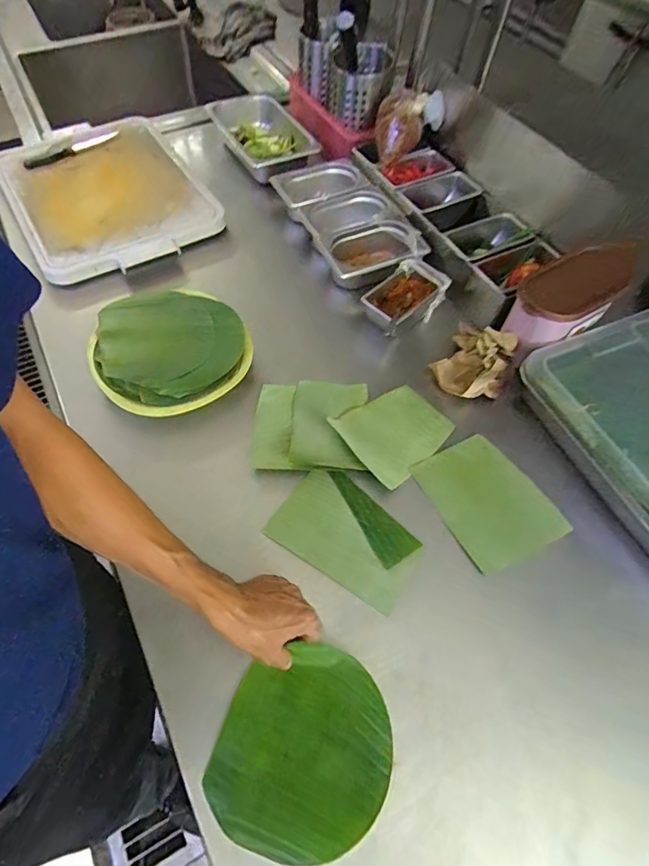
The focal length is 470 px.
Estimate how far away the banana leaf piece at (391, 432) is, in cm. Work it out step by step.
Edges: (329, 418), (395, 489)
True size ≈ 13.7 cm
Apparent size = √((395 − 329)² + (489 − 418)²) = 97 px
Depth = focal length × true size / apparent size = 470 × 13.7 / 97 = 66.4 cm
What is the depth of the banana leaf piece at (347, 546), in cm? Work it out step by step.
Edges: (289, 493), (408, 573)
True size ≈ 18.2 cm
Apparent size = √((408 − 289)² + (573 − 493)²) = 143 px
Depth = focal length × true size / apparent size = 470 × 18.2 / 143 = 59.8 cm
